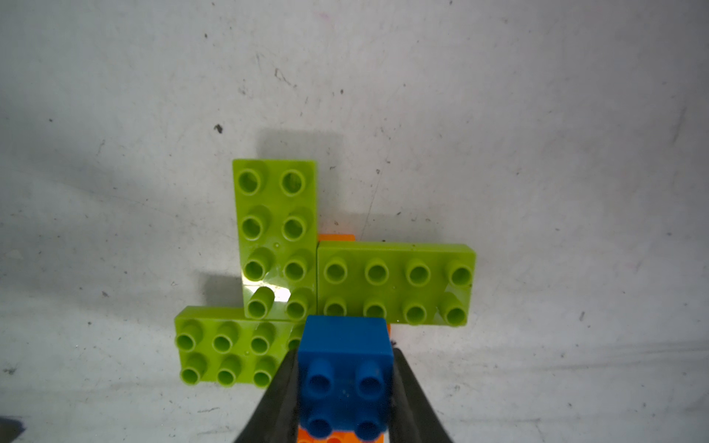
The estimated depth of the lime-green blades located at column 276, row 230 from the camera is 98 millimetres.
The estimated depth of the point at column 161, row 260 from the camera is 123 millimetres.
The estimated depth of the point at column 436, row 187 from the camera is 114 millimetres.
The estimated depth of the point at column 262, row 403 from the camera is 67 millimetres.
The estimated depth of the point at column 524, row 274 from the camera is 122 millimetres.
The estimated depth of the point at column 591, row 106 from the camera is 106 millimetres.
